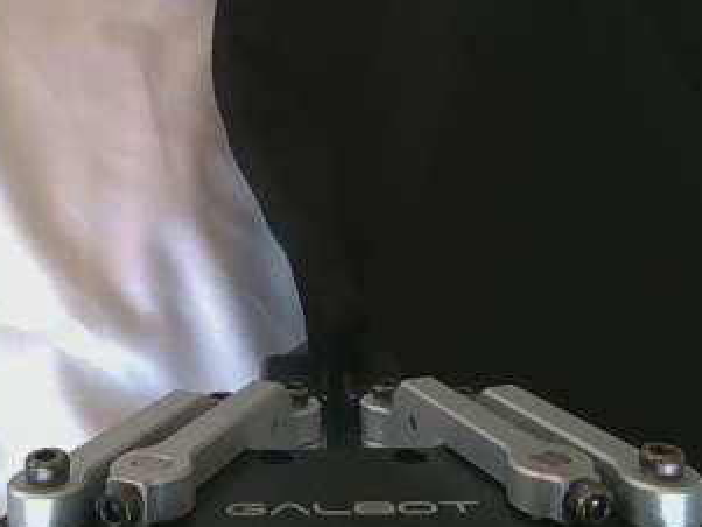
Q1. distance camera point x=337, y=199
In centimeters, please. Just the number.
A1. 30.8

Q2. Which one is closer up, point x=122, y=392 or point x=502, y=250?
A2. point x=122, y=392

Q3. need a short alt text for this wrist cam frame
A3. A gripper with silver linkages in front of pale, softly creased material and a large black area.

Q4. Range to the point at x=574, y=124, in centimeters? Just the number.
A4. 38.5

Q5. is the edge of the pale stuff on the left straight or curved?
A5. It's curved, sweeping down and to the right.

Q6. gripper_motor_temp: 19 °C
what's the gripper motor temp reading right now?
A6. The gripper motor temp reads 19 °C.

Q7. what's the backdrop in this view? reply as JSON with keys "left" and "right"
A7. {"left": "pale, softly creased material, brightly lit in places", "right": "plain black area"}

